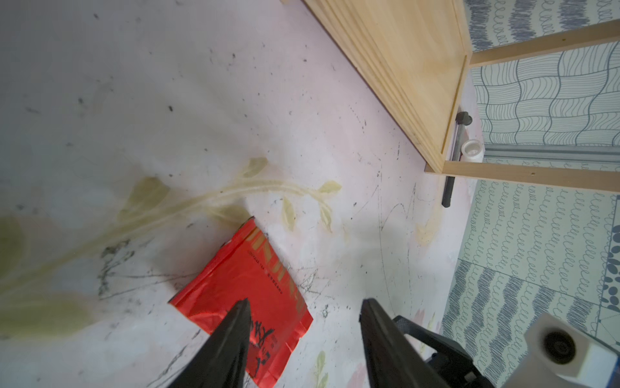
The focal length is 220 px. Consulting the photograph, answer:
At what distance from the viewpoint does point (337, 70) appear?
0.171 m

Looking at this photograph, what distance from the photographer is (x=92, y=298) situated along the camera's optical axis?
9.1 cm

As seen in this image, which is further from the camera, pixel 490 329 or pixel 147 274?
pixel 490 329

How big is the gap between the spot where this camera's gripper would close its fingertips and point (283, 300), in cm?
5.5

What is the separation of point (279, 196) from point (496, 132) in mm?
765

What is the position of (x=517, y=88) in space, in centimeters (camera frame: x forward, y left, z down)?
(47.3, -46.2, -20.5)

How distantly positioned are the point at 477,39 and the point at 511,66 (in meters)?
0.094

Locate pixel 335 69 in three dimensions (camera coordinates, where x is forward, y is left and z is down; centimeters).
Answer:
(16.9, -2.3, -8.7)

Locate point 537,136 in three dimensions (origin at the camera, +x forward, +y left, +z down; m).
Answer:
(0.588, -0.628, -0.132)

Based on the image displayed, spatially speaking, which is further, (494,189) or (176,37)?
(494,189)

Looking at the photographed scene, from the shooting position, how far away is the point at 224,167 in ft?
0.398

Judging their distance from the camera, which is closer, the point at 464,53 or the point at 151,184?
the point at 151,184

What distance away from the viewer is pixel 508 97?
1.649 ft

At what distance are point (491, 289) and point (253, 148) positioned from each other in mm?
781

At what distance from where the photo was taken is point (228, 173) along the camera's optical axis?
0.123 meters

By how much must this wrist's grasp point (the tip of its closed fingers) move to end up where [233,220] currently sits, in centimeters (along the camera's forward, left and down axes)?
(3.4, 4.3, -3.3)

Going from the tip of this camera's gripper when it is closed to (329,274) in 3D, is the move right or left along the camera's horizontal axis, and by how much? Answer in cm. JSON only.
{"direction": "right", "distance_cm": 2.2}

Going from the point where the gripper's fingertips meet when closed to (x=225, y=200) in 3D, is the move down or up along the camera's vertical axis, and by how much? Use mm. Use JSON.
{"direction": "up", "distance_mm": 44}

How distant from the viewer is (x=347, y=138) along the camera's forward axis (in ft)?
0.630

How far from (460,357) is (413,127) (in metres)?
0.200

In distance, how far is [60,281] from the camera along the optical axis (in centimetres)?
8.4

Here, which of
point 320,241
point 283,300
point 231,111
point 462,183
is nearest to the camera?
point 231,111

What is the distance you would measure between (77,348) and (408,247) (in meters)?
0.349

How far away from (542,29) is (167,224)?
1.906 feet

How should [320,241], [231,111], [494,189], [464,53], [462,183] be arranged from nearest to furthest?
1. [231,111]
2. [320,241]
3. [464,53]
4. [462,183]
5. [494,189]

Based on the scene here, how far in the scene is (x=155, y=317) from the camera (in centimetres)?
10.9

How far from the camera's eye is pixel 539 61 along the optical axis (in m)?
0.402
